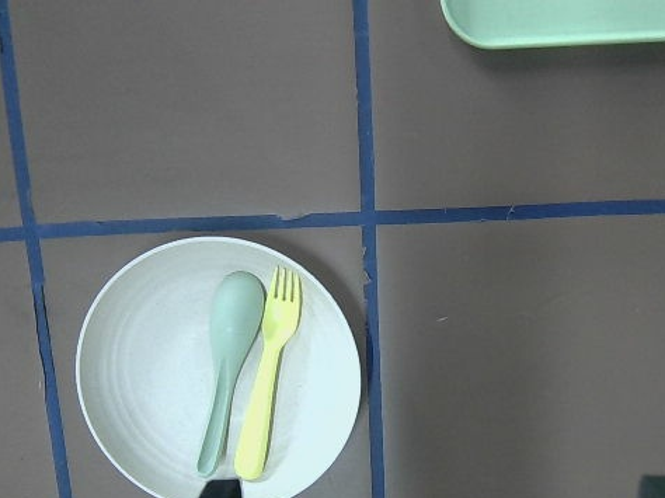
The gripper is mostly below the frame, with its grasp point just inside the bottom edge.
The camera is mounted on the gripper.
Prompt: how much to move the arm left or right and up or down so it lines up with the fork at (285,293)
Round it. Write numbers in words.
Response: Left: nine centimetres / up: zero centimetres.

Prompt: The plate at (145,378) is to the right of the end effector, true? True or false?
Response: False.

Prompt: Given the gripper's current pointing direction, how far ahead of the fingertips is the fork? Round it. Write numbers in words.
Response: Thirty-one centimetres.

